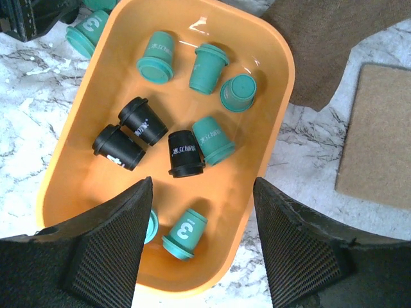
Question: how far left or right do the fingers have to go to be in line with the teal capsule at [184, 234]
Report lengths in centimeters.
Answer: 1.5 centimeters to the left

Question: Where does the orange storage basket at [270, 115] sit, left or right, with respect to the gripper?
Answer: Right

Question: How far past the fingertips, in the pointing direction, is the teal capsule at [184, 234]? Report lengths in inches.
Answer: Around 0.5 inches

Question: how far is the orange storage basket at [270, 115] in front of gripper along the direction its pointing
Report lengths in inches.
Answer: Around 3.6 inches

